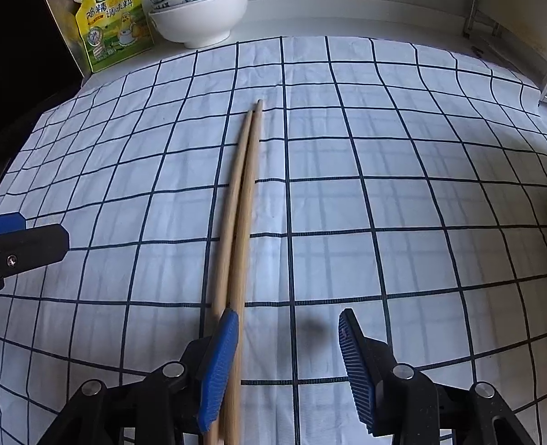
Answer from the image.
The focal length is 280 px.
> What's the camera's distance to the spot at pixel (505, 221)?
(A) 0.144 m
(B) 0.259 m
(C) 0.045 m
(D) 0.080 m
(A)
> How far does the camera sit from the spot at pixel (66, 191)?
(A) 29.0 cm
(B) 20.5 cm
(B)
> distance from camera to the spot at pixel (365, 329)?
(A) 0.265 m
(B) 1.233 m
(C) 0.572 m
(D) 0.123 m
(D)
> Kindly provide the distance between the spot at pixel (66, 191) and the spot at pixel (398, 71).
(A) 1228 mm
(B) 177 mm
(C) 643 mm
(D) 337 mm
(D)
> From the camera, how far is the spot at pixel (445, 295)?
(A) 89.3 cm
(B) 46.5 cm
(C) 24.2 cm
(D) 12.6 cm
(D)
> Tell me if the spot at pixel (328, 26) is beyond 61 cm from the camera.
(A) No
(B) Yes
(A)
